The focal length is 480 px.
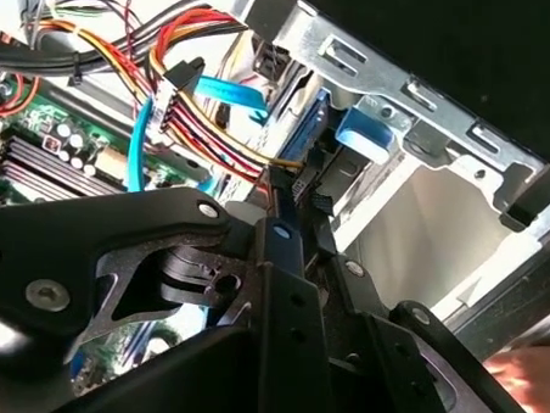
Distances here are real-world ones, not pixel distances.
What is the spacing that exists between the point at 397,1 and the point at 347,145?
0.145 feet

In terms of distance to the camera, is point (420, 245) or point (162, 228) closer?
point (162, 228)

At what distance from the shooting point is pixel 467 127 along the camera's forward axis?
0.443 feet

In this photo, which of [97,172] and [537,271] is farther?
[97,172]

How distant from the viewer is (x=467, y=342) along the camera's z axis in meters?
0.168

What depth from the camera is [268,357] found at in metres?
0.073

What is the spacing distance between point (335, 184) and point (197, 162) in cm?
18.3

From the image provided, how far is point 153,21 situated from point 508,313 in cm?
19.5

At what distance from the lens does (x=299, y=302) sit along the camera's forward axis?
0.301 feet

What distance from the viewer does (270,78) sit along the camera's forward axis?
0.260 metres

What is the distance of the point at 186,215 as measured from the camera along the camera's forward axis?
4.14 inches

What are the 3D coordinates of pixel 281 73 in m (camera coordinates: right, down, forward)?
(0.003, -0.069, 0.257)

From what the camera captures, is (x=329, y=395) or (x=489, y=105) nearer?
(x=329, y=395)

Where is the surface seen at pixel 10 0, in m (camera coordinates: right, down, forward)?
(-0.128, -0.099, 0.232)

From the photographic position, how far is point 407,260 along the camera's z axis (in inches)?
10.02

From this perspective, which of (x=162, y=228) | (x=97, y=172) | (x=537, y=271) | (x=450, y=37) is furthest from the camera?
(x=97, y=172)

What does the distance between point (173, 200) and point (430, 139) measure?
3.35 inches

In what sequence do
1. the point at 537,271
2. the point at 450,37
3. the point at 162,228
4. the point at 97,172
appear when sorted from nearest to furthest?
1. the point at 162,228
2. the point at 450,37
3. the point at 537,271
4. the point at 97,172

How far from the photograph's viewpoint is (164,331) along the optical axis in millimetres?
406

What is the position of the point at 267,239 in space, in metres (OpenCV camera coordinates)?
(-0.002, 0.008, 0.111)

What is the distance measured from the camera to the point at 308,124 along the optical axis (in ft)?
0.522

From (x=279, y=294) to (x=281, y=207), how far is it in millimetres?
46

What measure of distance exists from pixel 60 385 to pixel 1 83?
28.7cm
